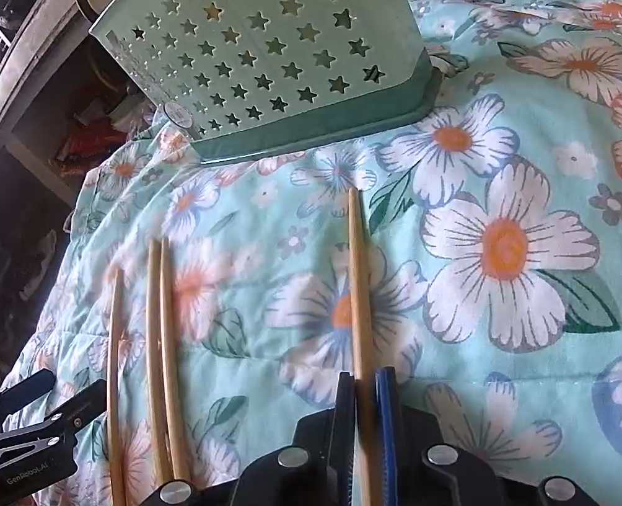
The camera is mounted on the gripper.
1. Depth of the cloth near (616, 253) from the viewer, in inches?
3.7 inches
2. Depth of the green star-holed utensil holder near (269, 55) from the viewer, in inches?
6.9 inches
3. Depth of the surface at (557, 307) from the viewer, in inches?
3.8 inches
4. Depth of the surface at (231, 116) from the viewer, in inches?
8.7 inches
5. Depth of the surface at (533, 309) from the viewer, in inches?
4.0 inches
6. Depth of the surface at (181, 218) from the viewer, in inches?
9.5 inches
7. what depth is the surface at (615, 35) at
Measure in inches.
5.5 inches
